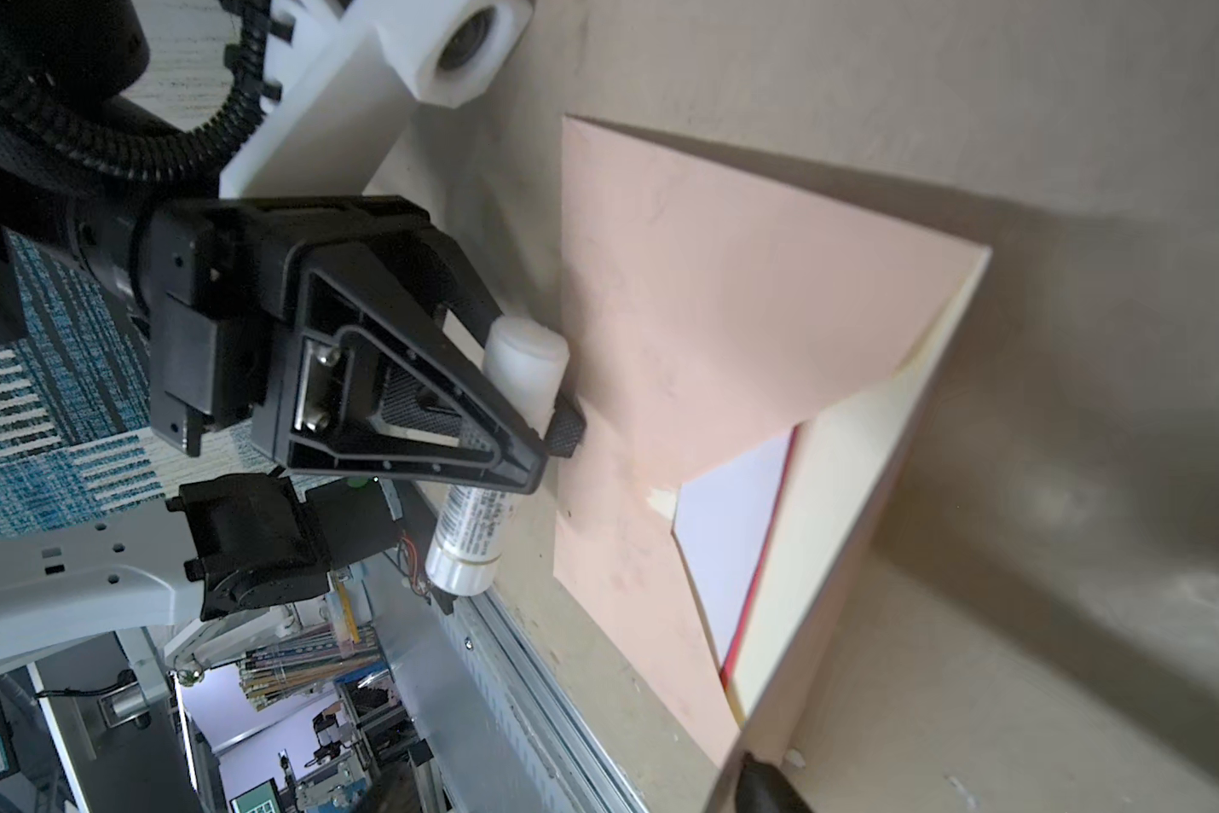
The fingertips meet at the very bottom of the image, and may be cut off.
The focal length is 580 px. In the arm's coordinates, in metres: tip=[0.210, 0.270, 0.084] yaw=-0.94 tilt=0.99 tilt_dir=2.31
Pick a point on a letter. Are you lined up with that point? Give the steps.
Letter: pixel (735, 538)
Going straight down, the gripper lands at: (833, 620)
Gap right in the image ≈ -0.028 m
Gap up in the image ≈ 0.003 m
Image right, in the arm's axes = (cos(yaw), sin(yaw)) = (cos(-0.94), sin(-0.94)) = (0.590, -0.808)
Image up, in the arm's axes = (-sin(yaw), cos(yaw)) = (0.808, 0.590)
Move = gap right × image right + gap up × image up = -0.028 × (0.590, -0.808) + 0.003 × (0.808, 0.590) = (-0.014, 0.024) m
New position = tip + move = (0.210, 0.270) + (-0.014, 0.024) = (0.196, 0.294) m
Distance to move = √((-0.014)² + 0.024²) = 0.028 m
Lined up (within 0.02 m)? 0.028 ≥ 0.02, so no
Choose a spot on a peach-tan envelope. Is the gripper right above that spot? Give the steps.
Peach-tan envelope: pixel (699, 325)
Going straight down, the gripper lands at: (833, 620)
Gap right in the image ≈ -0.046 m
Gap up in the image ≈ 0.050 m
Image right, in the arm's axes = (cos(yaw), sin(yaw)) = (cos(-0.94), sin(-0.94)) = (0.590, -0.808)
Image up, in the arm's axes = (-sin(yaw), cos(yaw)) = (0.808, 0.590)
Move = gap right × image right + gap up × image up = -0.046 × (0.590, -0.808) + 0.050 × (0.808, 0.590) = (0.013, 0.067) m
New position = tip + move = (0.210, 0.270) + (0.013, 0.067) = (0.223, 0.337) m
Distance to move = √(0.013² + 0.067²) = 0.068 m
Lined up (within 0.02 m)? 0.068 ≥ 0.02, so no
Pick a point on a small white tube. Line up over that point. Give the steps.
Small white tube: pixel (469, 538)
Going straight down, the gripper lands at: (833, 620)
Gap right in the image ≈ -0.101 m
Gap up in the image ≈ -0.025 m (measured in the arm's xy plane; from this camera angle, the point appears above the landing spot)
Image right, in the arm's axes = (cos(yaw), sin(yaw)) = (cos(-0.94), sin(-0.94)) = (0.590, -0.808)
Image up, in the arm's axes = (-sin(yaw), cos(yaw)) = (0.808, 0.590)
Move = gap right × image right + gap up × image up = -0.101 × (0.590, -0.808) + (-0.025) × (0.808, 0.590) = (-0.080, 0.067) m
New position = tip + move = (0.210, 0.270) + (-0.080, 0.067) = (0.130, 0.337) m
Distance to move = √((-0.080)² + 0.067²) = 0.104 m
Lined up before moving (within 0.02 m)? 0.104 ≥ 0.02, so no
